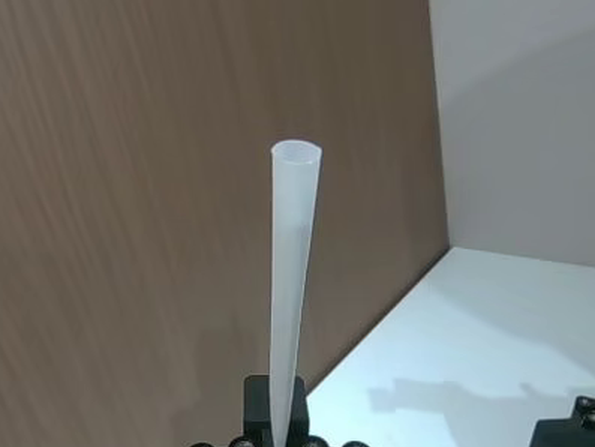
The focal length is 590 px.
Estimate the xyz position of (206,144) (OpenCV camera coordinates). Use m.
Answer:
(-0.069, -0.058, 0.442)

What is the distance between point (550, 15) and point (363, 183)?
24.6 centimetres

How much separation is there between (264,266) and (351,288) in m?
0.154

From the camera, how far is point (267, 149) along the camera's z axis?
0.498 m

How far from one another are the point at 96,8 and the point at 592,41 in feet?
1.584

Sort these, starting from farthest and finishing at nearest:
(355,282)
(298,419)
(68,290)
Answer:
1. (355,282)
2. (68,290)
3. (298,419)

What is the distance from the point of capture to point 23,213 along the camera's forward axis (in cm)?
33.1

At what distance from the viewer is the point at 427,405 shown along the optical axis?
0.544 m

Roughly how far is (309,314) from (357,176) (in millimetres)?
151

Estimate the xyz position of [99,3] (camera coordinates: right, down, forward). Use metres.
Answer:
(-0.120, -0.133, 0.357)

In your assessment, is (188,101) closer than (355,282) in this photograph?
Yes

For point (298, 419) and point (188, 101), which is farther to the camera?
point (188, 101)

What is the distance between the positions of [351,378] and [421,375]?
69mm

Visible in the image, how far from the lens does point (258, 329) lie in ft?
1.703

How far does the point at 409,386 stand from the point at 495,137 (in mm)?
317

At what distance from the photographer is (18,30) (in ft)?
1.044

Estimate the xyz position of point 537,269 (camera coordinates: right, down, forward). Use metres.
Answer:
(0.291, 0.057, 0.738)

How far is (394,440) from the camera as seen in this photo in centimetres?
50.9

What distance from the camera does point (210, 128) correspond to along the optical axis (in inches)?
17.43

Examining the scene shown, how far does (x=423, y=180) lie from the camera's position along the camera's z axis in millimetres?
740

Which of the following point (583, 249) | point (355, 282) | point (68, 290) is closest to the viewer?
point (68, 290)

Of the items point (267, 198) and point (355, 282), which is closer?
point (267, 198)

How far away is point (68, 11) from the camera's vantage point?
1.118ft
